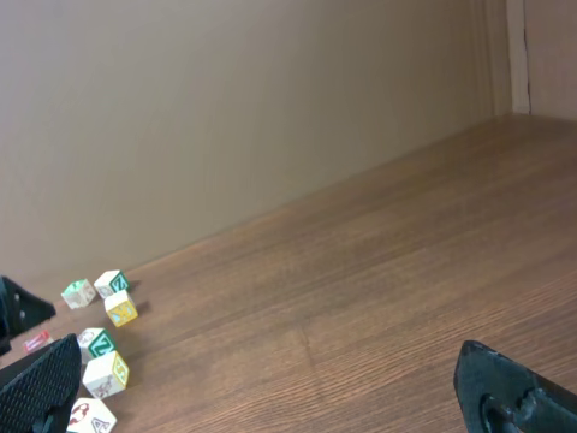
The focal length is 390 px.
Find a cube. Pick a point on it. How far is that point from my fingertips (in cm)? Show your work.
Where the fingertips would meet: at (266, 359), depth ~ 9.5 cm
Cube: at (107, 372), depth ~ 37.1 cm
Ahead = object depth - fingertip depth = 37.1 - 9.5 = 27.6 cm
Right of the fingertips ~ -15.3 cm
Down from the fingertips ~ 11.5 cm
Straight-line distance = sqrt(ahead**2 + right**2 + down**2) = sqrt(27.6**2 + (-15.3)**2 + 11.5**2) = 33.6 cm
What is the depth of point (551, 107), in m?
0.57
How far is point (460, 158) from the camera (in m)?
0.56
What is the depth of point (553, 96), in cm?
56.4
